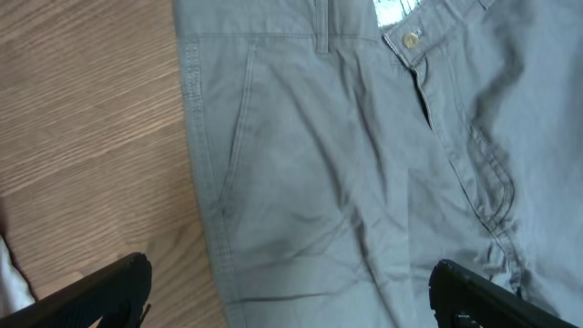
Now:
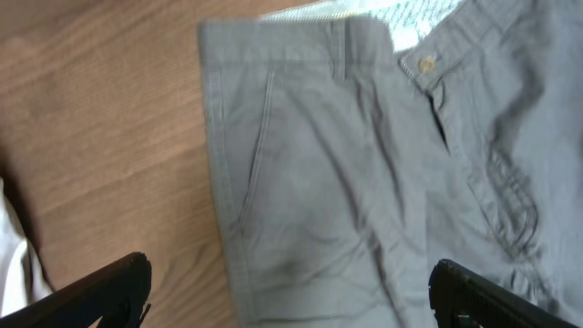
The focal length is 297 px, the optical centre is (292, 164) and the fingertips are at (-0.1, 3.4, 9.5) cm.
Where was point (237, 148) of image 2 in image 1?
[217, 124]
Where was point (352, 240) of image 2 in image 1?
[335, 218]
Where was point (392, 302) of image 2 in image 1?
[373, 278]
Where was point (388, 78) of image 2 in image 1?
[372, 53]
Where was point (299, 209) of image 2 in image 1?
[281, 187]
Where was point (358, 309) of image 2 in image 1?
[340, 285]
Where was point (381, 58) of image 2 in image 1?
[365, 32]
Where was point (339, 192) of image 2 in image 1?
[322, 170]
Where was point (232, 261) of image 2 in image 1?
[213, 242]
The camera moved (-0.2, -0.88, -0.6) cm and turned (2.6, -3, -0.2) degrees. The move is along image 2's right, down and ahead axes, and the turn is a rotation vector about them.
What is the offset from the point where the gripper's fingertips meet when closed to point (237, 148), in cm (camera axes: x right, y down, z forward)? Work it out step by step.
Match in image 1: (217, 124)
Lens distortion: small
Without the rotation = (217, 124) rotated by (-2.6, 3, 0.2) degrees = (234, 138)
Disparity in y = 138 − 148 = -10 px
Pixels from centre = 138 − 164 = -26 px
Depth = (focal length × move down − pixels from centre × move ahead) / disparity = (297 × (-0.88) − (-26) × (-0.6)) / (-10) = (-261.36 − 15.6) / (-10) = -276.96 / (-10) = 27.7 cm
Right of the camera = (x − centre x) × depth / focal length = (237 − 292) × 27.7 / 297 = -5.1 cm
Down from the camera = (y − centre y) × depth / focal length = (148 − 164) × 27.7 / 297 = -1.5 cm
From the fingertips = (right, down, depth) − fingertips = (-5.1, -1.5, 27.7) − (-0.1, 3.4, 9.5) = (-5.0, -4.9, 18.2) cm
If I closed now, would that point be between the fingertips? no
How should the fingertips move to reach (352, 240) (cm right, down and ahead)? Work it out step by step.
Match in image 1: (335, 218)
Lens distortion: small
Without the rotation = (335, 218) rotated by (-2.6, 3, 0.2) degrees = (351, 233)
Disparity in y = 233 − 240 = -7 px, too small to triangulate
Depth by eye ≈ 28.7 cm
Right of the camera = (x − centre x) × depth / focal length = (352 − 292) × 28.7 / 297 = 5.8 cm
Down from the camera = (y − centre y) × depth / focal length = (240 − 164) × 28.7 / 297 = 7.3 cm
From the fingertips = (right, down, depth) − fingertips = (5.8, 7.3, 28.7) − (-0.1, 3.4, 9.5) = (5.9, 3.9, 19.2) cm
If I closed now, would that point be between the fingertips? no
